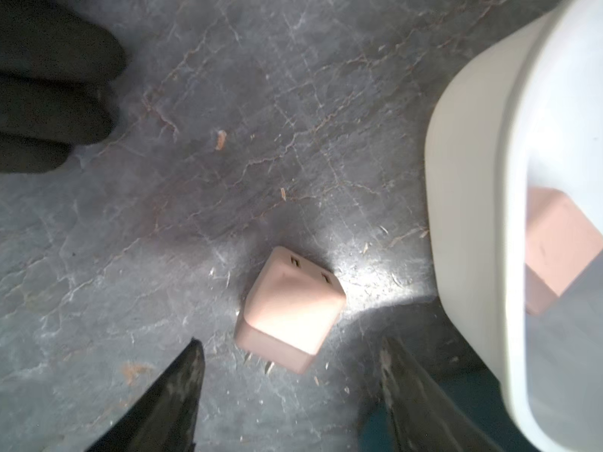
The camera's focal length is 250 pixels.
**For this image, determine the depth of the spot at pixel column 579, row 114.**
about 132 mm

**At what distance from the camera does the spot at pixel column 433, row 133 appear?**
about 125 mm

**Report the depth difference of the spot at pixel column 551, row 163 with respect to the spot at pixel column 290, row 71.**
about 23 mm

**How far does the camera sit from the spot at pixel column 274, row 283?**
about 107 mm

